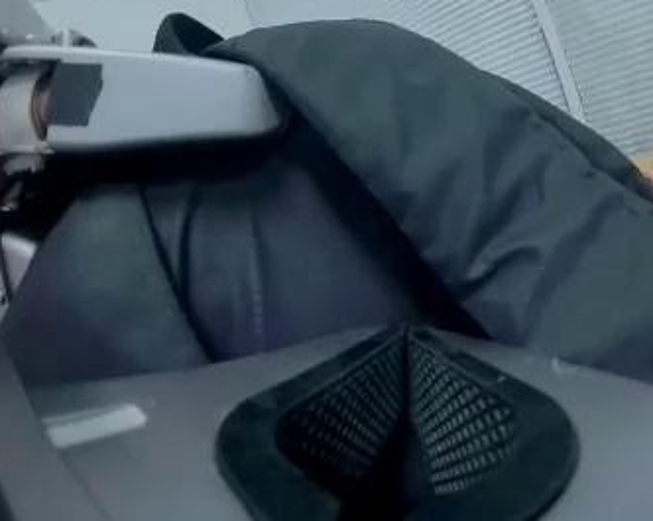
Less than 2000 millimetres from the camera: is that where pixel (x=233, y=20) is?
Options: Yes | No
Yes
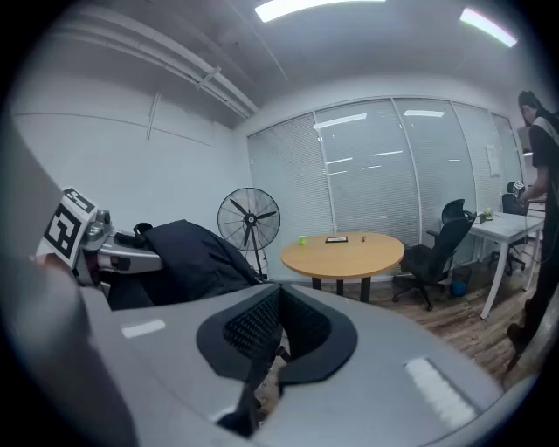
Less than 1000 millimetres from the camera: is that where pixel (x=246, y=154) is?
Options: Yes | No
No
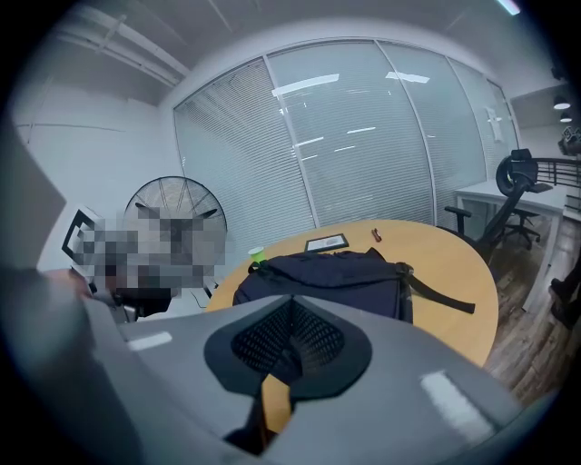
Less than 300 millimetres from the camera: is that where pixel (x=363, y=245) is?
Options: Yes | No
No
